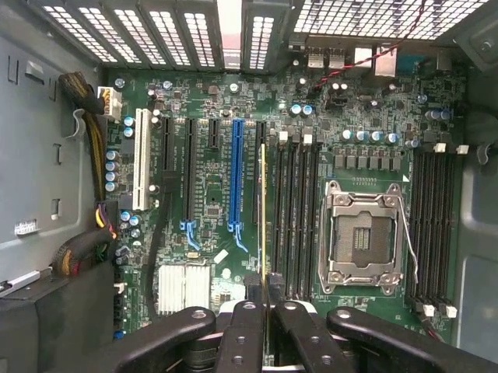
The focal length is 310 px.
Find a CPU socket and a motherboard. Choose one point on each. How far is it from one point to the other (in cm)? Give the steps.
CPU socket: pixel (360, 223), depth ≈ 27.5 cm
Motherboard: pixel (278, 174), depth ≈ 27.3 cm
Difference across the image ≈ 8.6 cm
Depth difference = 27.5 - 27.3 = 0.2 cm
Distance = √(difference across the image² + depth difference²) = √(8.6² + 0.2²) = 8.6 cm
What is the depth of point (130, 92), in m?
0.269
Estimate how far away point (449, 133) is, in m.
0.277
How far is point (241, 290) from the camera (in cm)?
27.7
